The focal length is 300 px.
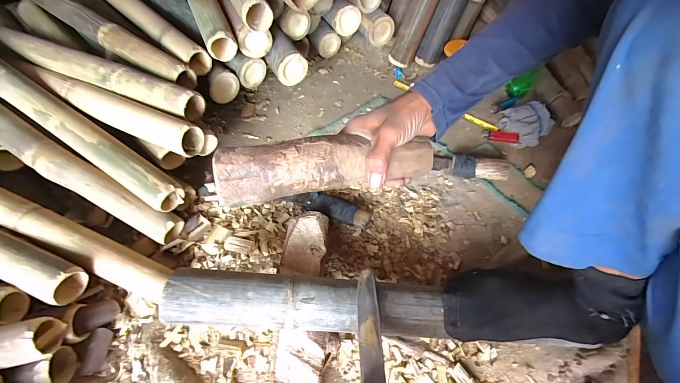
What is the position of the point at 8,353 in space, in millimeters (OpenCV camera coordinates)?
(-422, 207, 383)

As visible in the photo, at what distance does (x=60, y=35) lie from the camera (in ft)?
2.272

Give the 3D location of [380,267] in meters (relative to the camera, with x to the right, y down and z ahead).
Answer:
(0.072, 0.137, 0.541)

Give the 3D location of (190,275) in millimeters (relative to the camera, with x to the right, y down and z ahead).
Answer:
(-203, 114, 407)

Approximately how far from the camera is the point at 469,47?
344 millimetres

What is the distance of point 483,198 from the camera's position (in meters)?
0.624

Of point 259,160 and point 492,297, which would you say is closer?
point 259,160

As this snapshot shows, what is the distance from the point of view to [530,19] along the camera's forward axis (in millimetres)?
328

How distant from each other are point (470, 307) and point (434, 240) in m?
0.183

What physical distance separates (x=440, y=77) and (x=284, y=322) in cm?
36.3

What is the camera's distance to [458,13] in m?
0.758

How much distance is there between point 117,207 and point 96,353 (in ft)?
0.754

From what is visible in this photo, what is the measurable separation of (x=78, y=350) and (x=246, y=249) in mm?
280

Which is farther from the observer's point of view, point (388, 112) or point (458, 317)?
point (458, 317)

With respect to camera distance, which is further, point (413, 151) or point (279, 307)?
point (279, 307)

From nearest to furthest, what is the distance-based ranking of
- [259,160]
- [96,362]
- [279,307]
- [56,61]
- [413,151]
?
[259,160], [413,151], [279,307], [96,362], [56,61]

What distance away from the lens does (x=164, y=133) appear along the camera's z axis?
0.501 metres

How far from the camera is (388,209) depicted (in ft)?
1.994

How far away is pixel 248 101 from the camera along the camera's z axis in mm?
785

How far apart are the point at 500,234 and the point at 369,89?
1.573 feet

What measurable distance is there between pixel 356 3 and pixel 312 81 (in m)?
0.216

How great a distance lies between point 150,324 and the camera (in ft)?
1.586

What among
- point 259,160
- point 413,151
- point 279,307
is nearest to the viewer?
point 259,160
